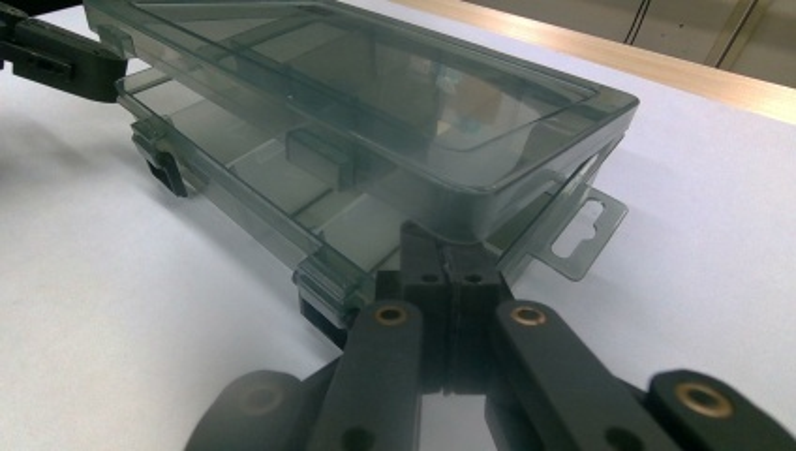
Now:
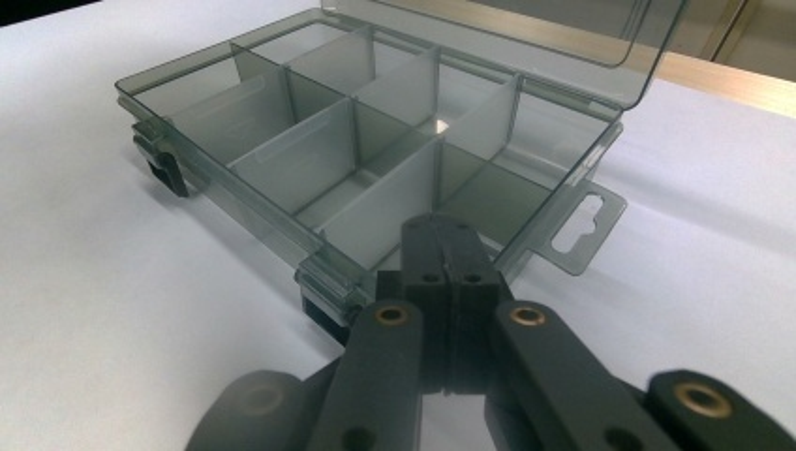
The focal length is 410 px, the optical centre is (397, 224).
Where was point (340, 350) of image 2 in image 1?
[338, 352]
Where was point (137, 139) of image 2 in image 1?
[136, 138]
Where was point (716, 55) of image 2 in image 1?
[720, 61]
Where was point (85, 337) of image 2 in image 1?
[81, 336]
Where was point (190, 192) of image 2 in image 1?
[189, 192]
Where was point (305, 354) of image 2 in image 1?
[302, 355]
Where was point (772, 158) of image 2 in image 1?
[775, 165]
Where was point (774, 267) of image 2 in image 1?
[776, 275]
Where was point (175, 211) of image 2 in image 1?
[173, 211]
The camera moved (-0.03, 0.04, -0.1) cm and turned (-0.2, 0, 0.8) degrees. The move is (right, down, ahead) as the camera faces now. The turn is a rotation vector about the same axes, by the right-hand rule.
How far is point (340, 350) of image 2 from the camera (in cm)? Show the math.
Match in image 1: (338, 352)
Lens distortion: small
Corrected for the turn = (338, 352) rotated by (0.2, 0, -0.8) degrees = (340, 351)
Shift in y = 351 − 350 = 1 px, too small to triangulate
Depth ≈ 14.1 cm
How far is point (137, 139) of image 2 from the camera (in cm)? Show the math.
Match in image 1: (136, 138)
Lens distortion: small
Corrected for the turn = (136, 138) rotated by (0.2, 0, -0.8) degrees = (135, 140)
Shift in x = 135 − 137 = -2 px, too small to triangulate
Depth ≈ 17.9 cm
